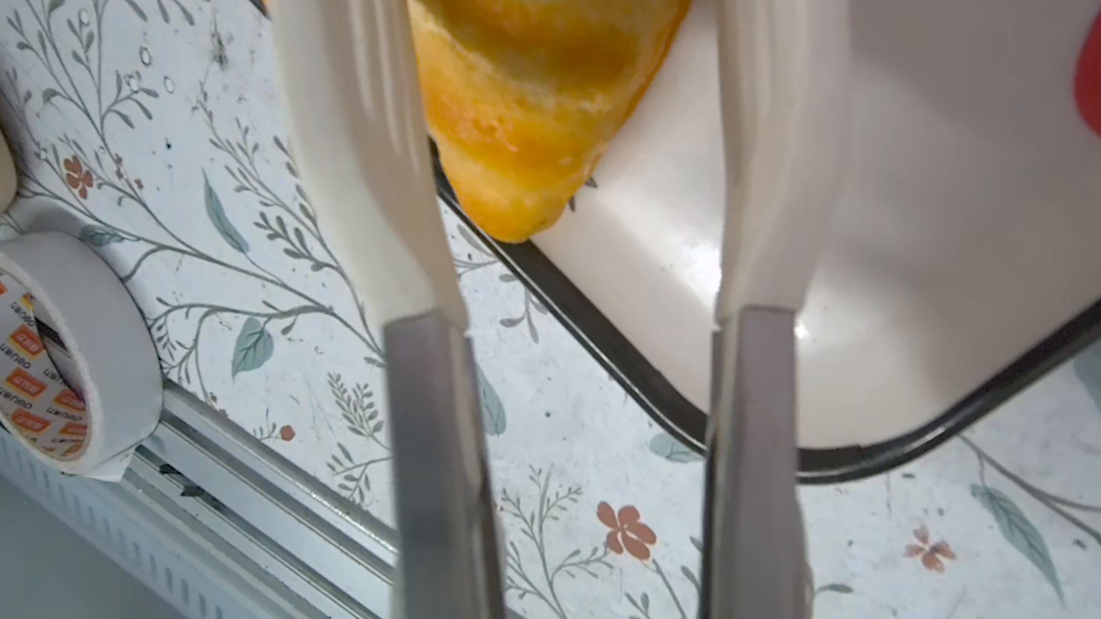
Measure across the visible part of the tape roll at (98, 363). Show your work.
Physical size ~ 9.4 cm
Edge pixels: (12, 240), (112, 476)
Size in pixels = sqrt((112 - 12)**2 + (476 - 240)**2) = 256 px
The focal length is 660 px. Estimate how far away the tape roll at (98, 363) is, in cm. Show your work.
Distance = focal length * physical size / size in pixels = 660 * 9.4 / 256 = 24.2 cm
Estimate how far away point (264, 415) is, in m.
0.247
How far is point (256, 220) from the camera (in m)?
0.215
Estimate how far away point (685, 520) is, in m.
0.182
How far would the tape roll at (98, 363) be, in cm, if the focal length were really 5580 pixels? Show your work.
Distance = focal length * physical size / size in pixels = 5580 * 9.4 / 256 = 204.9 cm
